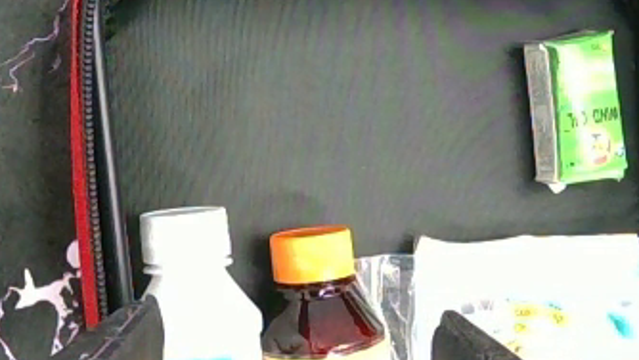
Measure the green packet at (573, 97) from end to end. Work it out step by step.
Physical size ~ 5.6 cm
Edge pixels: (567, 37), (582, 180)
Apparent size = sqrt((582 - 567)**2 + (180 - 37)**2) = 144 px
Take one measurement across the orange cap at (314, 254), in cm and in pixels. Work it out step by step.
Physical size ~ 2.8 cm
Edge pixels: (273, 259), (353, 251)
Apparent size = sqrt((353 - 273)**2 + (259 - 251)**2) = 80 px
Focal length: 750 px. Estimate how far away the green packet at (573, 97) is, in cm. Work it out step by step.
Depth = focal length * physical size / apparent size = 750 * 5.6 / 144 = 29.2 cm
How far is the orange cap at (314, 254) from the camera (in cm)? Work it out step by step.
Depth = focal length * physical size / apparent size = 750 * 2.8 / 80 = 26.2 cm
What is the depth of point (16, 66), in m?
0.260
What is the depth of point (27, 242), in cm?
26.5
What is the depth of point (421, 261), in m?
0.285
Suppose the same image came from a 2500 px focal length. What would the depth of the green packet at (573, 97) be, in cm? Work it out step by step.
Depth = focal length * physical size / apparent size = 2500 * 5.6 / 144 = 97.2 cm
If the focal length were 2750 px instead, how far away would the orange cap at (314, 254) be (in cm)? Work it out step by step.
Depth = focal length * physical size / apparent size = 2750 * 2.8 / 80 = 96.2 cm
